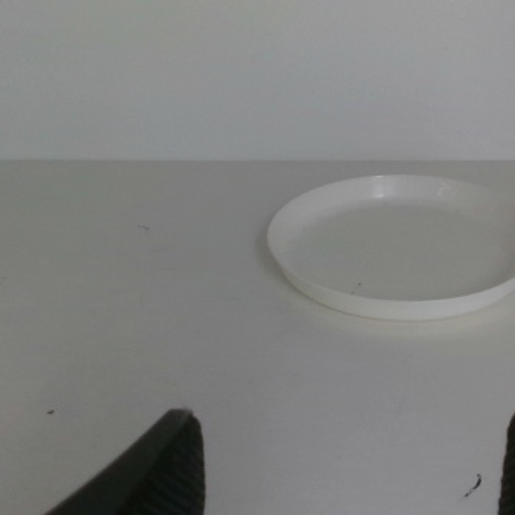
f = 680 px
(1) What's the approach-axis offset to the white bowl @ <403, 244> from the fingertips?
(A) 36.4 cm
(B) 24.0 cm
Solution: A
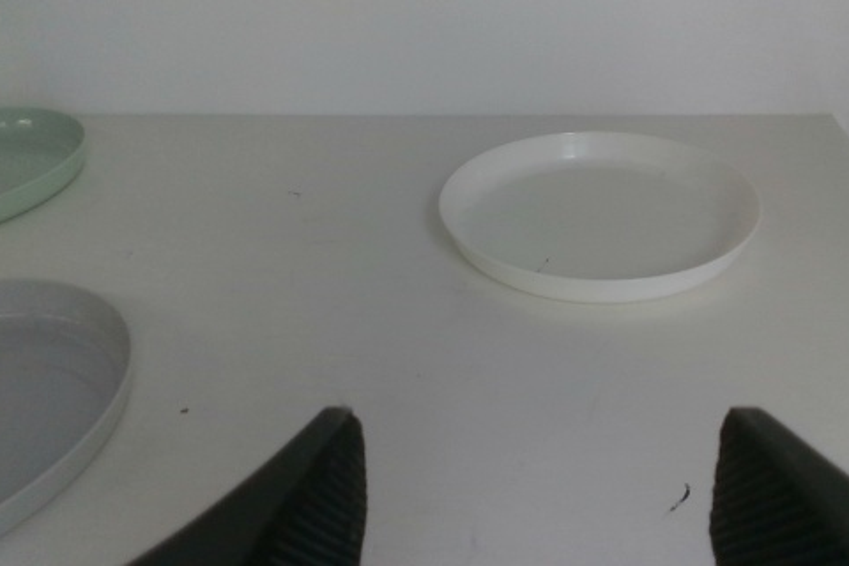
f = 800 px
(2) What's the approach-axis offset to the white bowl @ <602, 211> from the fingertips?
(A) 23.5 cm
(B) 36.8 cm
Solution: B
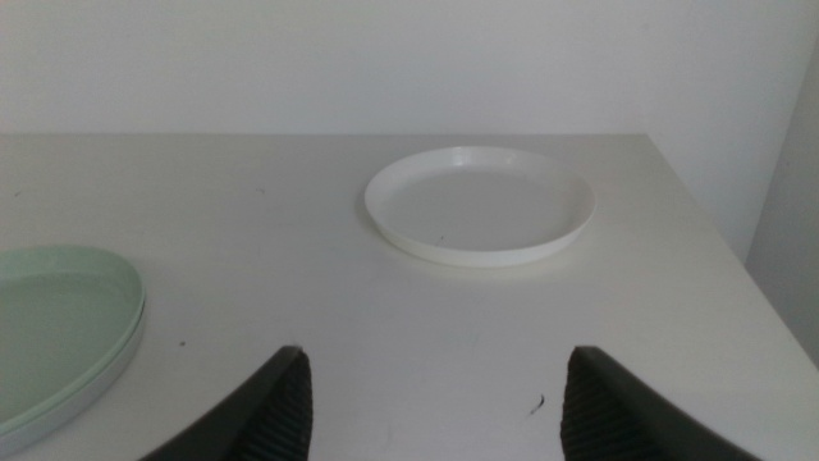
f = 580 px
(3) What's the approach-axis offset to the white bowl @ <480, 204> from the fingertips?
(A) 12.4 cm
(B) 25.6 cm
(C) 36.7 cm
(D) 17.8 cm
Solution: C
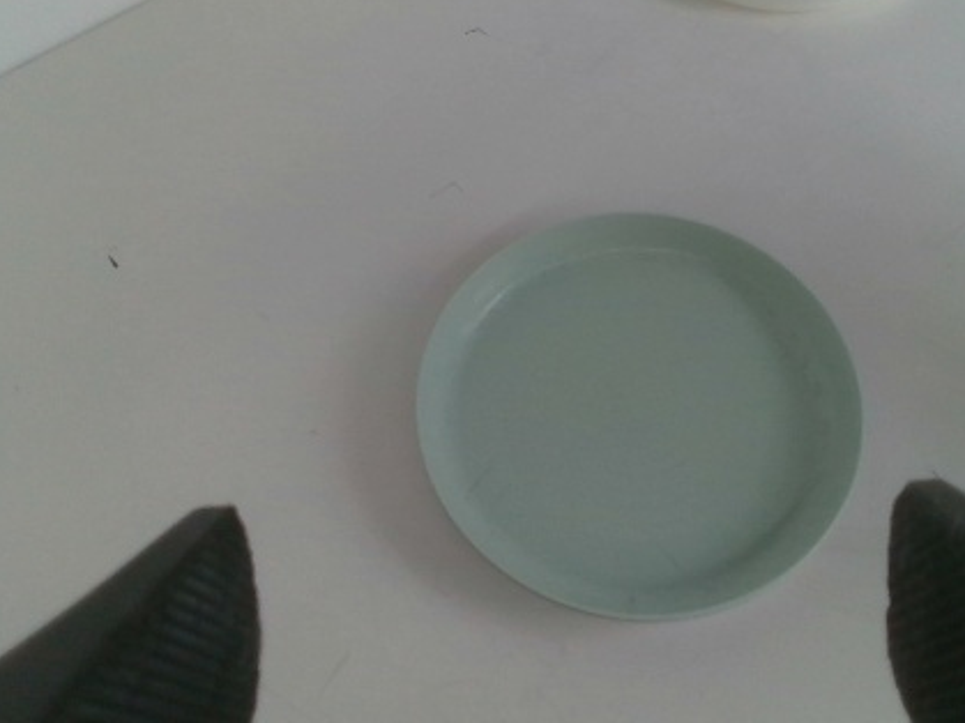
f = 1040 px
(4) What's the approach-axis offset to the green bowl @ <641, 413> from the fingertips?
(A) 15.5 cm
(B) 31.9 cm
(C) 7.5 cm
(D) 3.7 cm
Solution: B
